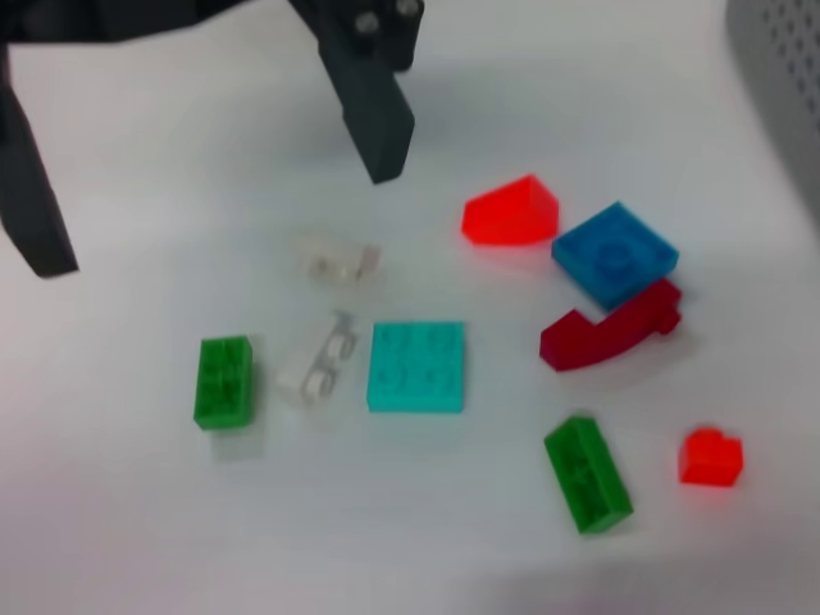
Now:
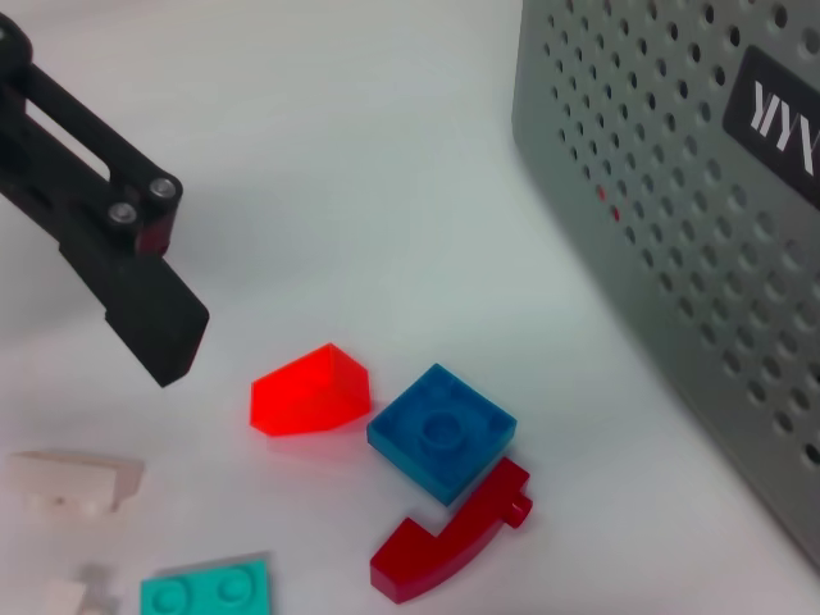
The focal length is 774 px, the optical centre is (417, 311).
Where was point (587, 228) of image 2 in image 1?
[779, 101]
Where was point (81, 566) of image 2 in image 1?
[334, 310]
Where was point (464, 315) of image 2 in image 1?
[651, 170]
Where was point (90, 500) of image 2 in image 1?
[343, 266]
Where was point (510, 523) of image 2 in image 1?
[660, 330]
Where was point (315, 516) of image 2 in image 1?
[503, 305]
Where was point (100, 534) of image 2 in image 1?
[348, 292]
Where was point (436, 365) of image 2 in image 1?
[617, 202]
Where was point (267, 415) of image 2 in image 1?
[474, 227]
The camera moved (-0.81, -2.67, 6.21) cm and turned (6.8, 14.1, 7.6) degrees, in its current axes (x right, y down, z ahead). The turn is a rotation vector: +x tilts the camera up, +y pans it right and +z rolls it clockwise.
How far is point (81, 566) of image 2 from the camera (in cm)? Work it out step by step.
Same point in image 1: (334, 310)
Lens distortion: small
Without the rotation = (334, 310) rotated by (-6.8, -14.1, -7.6) degrees = (138, 430)
Parallax in y = 430 - 566 = -136 px
Pixels from centre = 430 - 311 = 119 px
Depth = (focal length * move down - pixels from centre * move ahead) / parallax = (774 * (-2.67) - 119 * 6.21) / (-136) = (-2066.58 - 738.99) / (-136) = -2805.57 / (-136) = 20.6 cm
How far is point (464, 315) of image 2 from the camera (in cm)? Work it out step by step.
Same point in image 1: (651, 170)
Lens distortion: small
Without the rotation = (651, 170) rotated by (-6.8, -14.1, -7.6) degrees = (439, 251)
Parallax in y = 251 - 315 = -64 px
Pixels from centre = 251 - 311 = -60 px
Depth = (focal length * move down - pixels from centre * move ahead) / parallax = (774 * (-2.67) - (-60) * 6.21) / (-64) = (-2066.58 - (-372.6)) / (-64) = -1693.98 / (-64) = 26.5 cm
